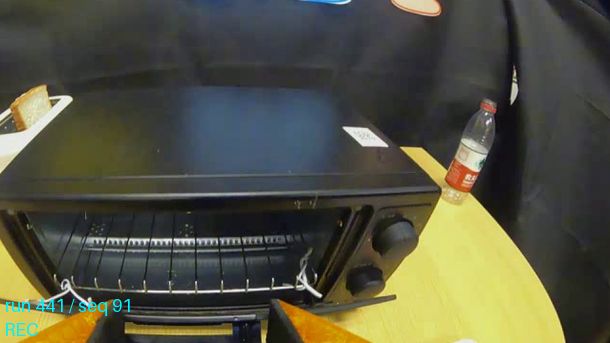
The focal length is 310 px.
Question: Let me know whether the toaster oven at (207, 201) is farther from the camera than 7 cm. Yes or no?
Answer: Yes.

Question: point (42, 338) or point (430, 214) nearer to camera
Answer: Point (42, 338).

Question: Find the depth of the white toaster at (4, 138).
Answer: 21.2 cm.

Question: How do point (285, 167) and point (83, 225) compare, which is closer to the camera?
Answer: Point (285, 167).

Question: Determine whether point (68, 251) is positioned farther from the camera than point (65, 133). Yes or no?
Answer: Yes.

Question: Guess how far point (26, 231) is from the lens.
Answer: 14.0 cm.

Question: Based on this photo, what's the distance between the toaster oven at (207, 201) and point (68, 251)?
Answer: 19.6 cm.

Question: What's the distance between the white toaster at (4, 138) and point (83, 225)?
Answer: 15.3 cm.

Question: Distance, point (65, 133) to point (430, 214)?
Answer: 30.6 cm.

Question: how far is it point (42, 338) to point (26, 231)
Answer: 12.4 cm.

